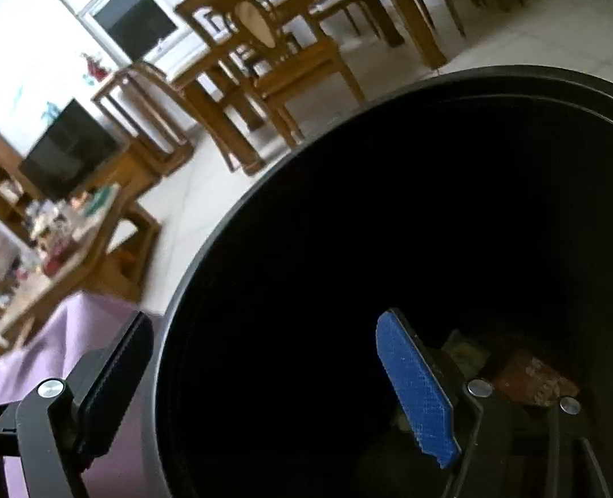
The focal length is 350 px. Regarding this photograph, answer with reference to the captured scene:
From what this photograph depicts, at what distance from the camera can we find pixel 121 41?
2.72m

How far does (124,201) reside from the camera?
6.623ft

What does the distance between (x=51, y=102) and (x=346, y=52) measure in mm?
3102

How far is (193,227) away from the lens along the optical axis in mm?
2064

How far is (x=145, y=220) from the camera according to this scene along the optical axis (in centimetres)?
219.7

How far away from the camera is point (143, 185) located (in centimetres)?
313.9

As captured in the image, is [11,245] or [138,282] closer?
[138,282]

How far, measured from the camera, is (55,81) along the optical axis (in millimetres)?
2701

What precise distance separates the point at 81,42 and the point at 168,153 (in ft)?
5.06

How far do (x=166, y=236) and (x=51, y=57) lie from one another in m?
2.53

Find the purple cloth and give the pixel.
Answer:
(42, 361)

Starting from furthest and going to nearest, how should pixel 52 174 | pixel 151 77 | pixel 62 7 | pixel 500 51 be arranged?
pixel 52 174 → pixel 62 7 → pixel 151 77 → pixel 500 51

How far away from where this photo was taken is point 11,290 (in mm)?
2565

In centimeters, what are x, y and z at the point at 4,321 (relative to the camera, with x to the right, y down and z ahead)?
(-221.0, 59.2, 187.7)

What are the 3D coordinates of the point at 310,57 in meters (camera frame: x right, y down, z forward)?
(0.038, -0.830, 1.386)

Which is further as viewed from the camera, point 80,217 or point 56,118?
point 56,118

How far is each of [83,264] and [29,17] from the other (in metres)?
3.01

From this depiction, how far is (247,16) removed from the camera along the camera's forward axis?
1.16 m
